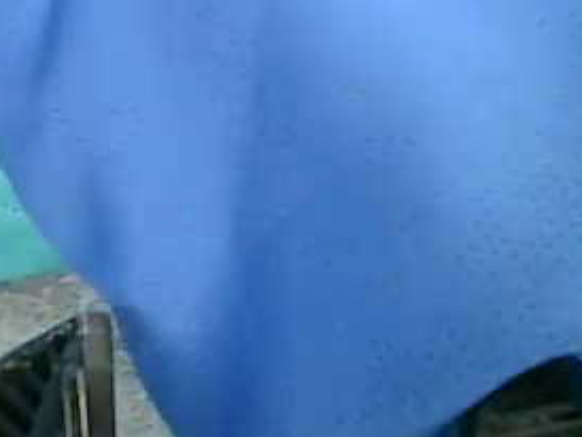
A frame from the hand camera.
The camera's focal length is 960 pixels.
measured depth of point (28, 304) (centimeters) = 18.0
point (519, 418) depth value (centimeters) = 10.3
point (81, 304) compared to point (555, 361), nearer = point (555, 361)
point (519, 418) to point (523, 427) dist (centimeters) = 0.2
